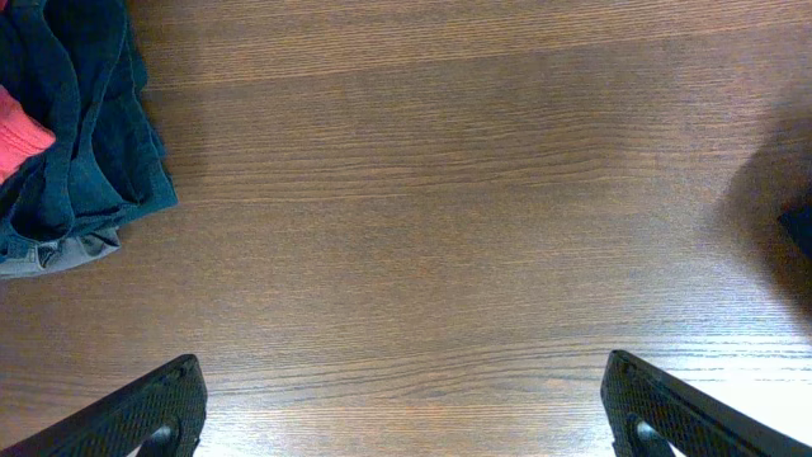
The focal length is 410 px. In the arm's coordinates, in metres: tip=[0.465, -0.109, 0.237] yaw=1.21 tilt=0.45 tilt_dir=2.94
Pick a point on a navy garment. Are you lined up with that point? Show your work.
Navy garment: pixel (94, 183)
Where the gripper would land: (427, 266)
Gap right in the image ≈ -0.238 m
Gap up in the image ≈ 0.062 m
Image right, in the arm's axes = (cos(yaw), sin(yaw)) = (cos(1.21), sin(1.21)) = (0.353, 0.936)
Image up, in the arm's axes = (-sin(yaw), cos(yaw)) = (-0.936, 0.353)
Move = gap right · image right + gap up · image up = -0.238 · (0.353, 0.936) + 0.062 · (-0.936, 0.353) = (-0.142, -0.201) m
New position = tip + move = (0.465, -0.109) + (-0.142, -0.201) = (0.323, -0.310) m
Distance to move = √((-0.142)² + (-0.201)²) = 0.246 m
Lined up (within 0.02 m)? 0.246 ≥ 0.02, so no
